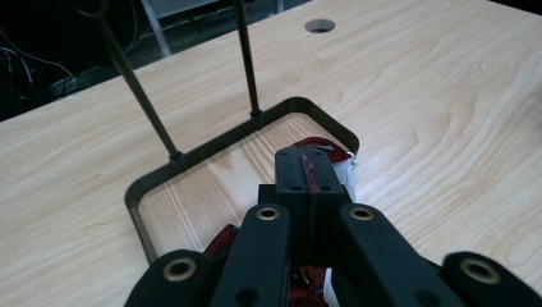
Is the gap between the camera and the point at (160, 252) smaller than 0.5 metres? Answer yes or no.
Yes
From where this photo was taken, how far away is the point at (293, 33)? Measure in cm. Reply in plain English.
Measured from the camera, the point at (293, 33) is 43.8 centimetres away.
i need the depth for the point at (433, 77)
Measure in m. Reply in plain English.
The point at (433, 77) is at a depth of 0.341 metres.
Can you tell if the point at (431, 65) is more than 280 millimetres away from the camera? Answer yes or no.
Yes
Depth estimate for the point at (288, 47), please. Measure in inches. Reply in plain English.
Seen from the camera, the point at (288, 47) lies at a depth of 16.3 inches.
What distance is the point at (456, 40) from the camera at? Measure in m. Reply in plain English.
Along the camera's viewing axis, the point at (456, 40) is 0.387 metres out.
